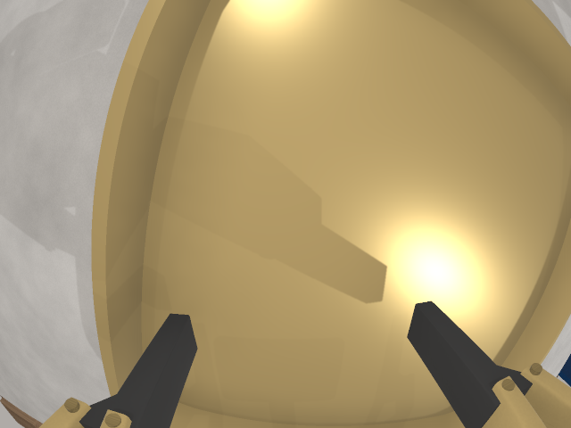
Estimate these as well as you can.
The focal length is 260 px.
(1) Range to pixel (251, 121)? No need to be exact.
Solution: ~10 cm
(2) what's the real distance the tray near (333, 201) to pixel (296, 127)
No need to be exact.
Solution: ~3 cm
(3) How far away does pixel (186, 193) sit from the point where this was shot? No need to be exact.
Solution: ~10 cm
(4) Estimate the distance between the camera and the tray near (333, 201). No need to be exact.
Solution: ~10 cm
